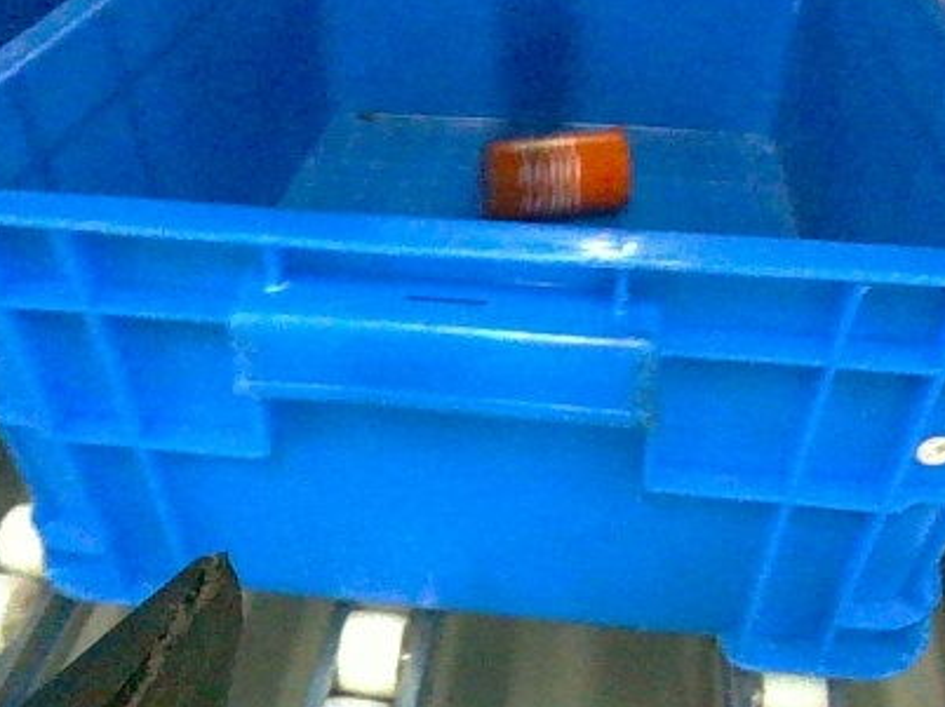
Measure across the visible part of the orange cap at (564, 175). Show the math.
Actual size ≈ 8.3 cm
Endpoints: (483, 183), (630, 169)
Apparent size = √((630 - 483)² + (183 - 169)²) = 148 px
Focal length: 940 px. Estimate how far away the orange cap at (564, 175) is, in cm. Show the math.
Depth = focal length × actual size / apparent size = 940 × 8.3 / 148 = 52.7 cm
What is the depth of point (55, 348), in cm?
25.7
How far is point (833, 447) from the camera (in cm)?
24.6
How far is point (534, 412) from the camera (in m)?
0.232
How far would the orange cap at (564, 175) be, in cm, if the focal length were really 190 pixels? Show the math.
Depth = focal length × actual size / apparent size = 190 × 8.3 / 148 = 10.7 cm
